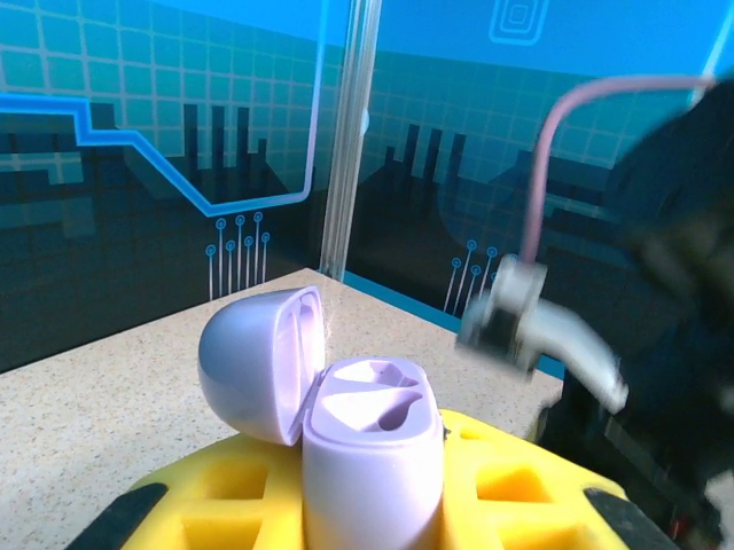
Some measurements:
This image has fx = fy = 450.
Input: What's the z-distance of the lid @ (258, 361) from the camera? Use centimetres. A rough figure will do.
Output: 6 cm
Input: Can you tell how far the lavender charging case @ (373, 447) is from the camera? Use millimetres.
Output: 54 mm
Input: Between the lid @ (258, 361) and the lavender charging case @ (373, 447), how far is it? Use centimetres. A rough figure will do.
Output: 2 cm
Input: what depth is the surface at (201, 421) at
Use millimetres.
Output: 472 mm
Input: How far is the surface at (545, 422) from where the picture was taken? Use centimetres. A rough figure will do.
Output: 22 cm
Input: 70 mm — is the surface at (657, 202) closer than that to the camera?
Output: no
